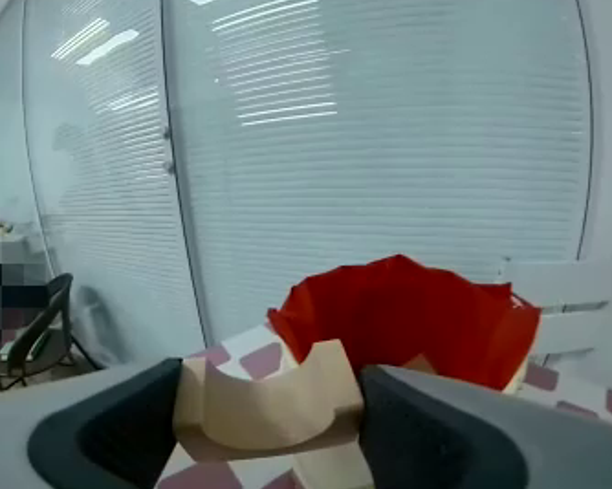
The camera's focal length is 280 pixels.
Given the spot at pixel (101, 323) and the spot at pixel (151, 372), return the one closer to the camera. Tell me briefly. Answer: The spot at pixel (151, 372), I think.
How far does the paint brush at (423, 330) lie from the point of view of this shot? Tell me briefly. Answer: There isn't a paint brush in this view.
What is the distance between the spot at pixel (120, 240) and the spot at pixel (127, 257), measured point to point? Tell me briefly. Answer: They're about 7.2 centimeters apart.
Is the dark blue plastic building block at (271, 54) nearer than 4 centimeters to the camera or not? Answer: I can't see the dark blue plastic building block here.
